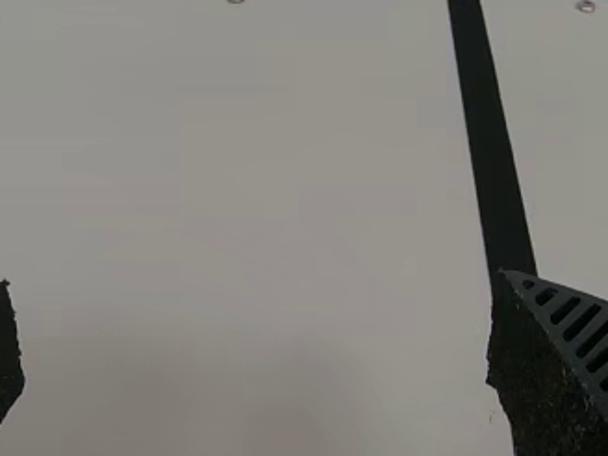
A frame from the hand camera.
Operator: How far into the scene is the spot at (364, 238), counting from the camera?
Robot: 39.1 cm
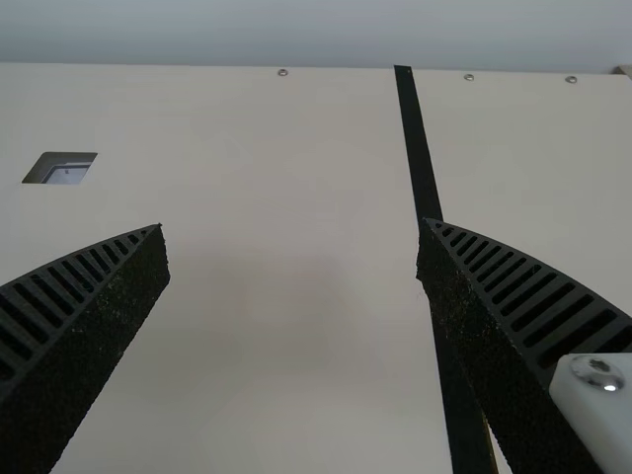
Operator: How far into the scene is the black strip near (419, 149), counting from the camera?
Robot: 43.9 cm
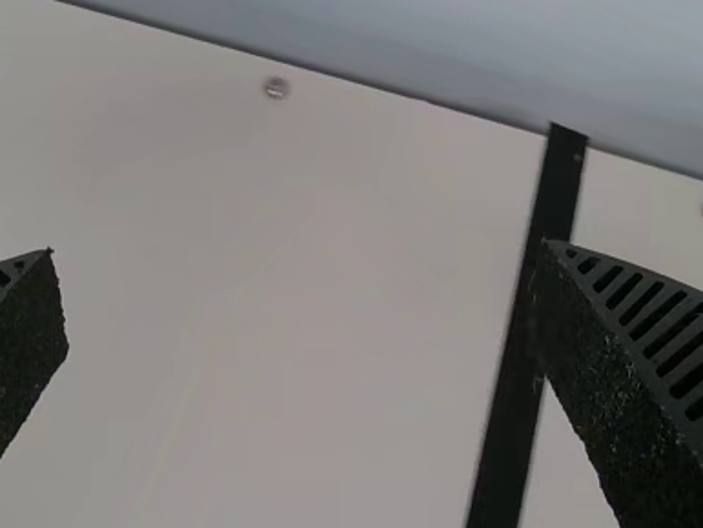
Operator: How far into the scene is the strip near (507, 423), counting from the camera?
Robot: 35.1 cm
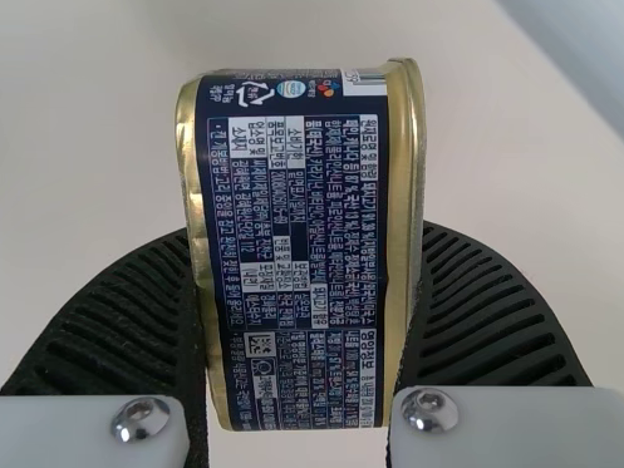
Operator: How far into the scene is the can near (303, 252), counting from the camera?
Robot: 9.6 cm
